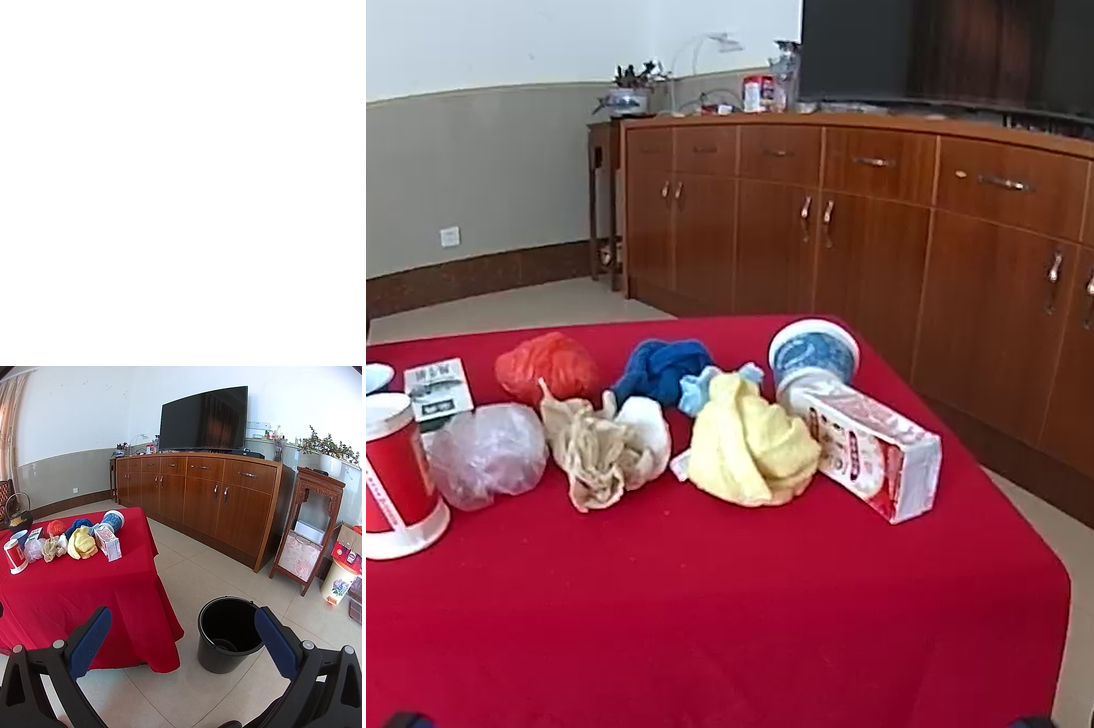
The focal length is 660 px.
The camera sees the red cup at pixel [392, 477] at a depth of 13.0 in.
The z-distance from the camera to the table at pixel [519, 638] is 11.8 in.
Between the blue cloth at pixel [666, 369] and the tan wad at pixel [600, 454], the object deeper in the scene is the blue cloth.
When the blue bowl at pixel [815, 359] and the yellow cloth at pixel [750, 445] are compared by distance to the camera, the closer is the yellow cloth.
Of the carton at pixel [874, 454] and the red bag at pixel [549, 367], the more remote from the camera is the red bag.
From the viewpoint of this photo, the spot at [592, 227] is 121.8 in away.
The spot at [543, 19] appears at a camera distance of 105.5 in.
